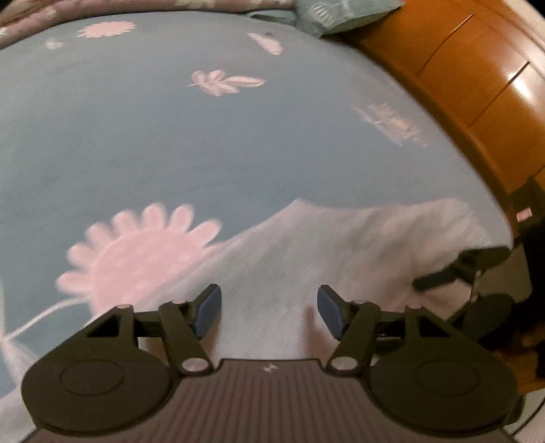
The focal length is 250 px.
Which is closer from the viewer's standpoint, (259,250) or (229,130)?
(259,250)

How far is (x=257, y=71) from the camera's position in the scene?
1.300 feet

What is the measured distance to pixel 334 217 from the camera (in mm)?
268

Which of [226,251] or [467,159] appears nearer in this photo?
[226,251]

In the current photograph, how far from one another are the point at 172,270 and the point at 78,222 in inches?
3.87

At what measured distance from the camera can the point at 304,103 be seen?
15.10 inches

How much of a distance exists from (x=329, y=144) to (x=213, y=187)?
0.637ft

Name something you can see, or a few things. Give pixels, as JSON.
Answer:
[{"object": "patterned quilt", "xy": [102, 6]}, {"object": "teal pillow", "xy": [340, 13]}]

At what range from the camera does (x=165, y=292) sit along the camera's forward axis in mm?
174

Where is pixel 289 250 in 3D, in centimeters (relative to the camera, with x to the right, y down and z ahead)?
(1.8, 1.6, 22.8)

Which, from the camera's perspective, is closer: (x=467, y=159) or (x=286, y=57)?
(x=286, y=57)

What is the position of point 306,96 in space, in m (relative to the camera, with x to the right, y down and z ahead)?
(0.065, -0.240, 0.401)

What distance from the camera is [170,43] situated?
0.38 m

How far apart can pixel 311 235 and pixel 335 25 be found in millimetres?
818

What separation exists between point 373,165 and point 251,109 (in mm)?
199

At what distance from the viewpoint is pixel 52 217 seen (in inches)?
6.54

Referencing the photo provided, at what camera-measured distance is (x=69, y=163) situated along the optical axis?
195 mm

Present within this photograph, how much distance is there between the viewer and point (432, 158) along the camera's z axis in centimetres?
48.4
